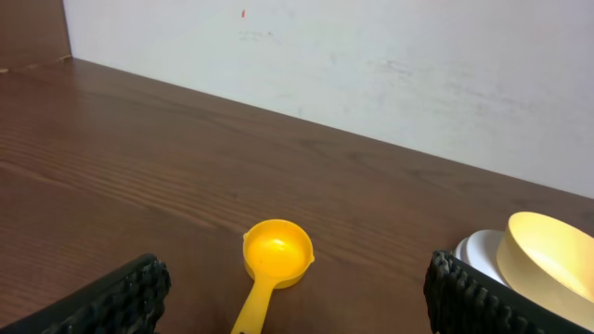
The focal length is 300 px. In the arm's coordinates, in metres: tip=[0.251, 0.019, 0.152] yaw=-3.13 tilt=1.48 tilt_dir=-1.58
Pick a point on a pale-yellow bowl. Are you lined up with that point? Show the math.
Pale-yellow bowl: pixel (545, 251)
Where the gripper would land if lowered vertically: below the picture
Gap right in the picture ≈ 0.303 m
Gap up in the picture ≈ 0.167 m
Picture right, in the arm's axes = (cos(yaw), sin(yaw)) = (cos(-3.13), sin(-3.13)) = (-1.000, -0.012)
Picture up, in the arm's axes = (-sin(yaw), cos(yaw)) = (0.012, -1.000)
Move = gap right × picture right + gap up × picture up = 0.303 × (-1.000, -0.012) + 0.167 × (0.012, -1.000) = (-0.301, -0.171) m
Goal = tip + move = (0.251, 0.019) + (-0.301, -0.171) = (-0.050, -0.152) m
Length of the move = √((-0.301)² + (-0.171)²) = 0.346 m
Lined up (within 0.02 m)? 0.346 ≥ 0.02, so no
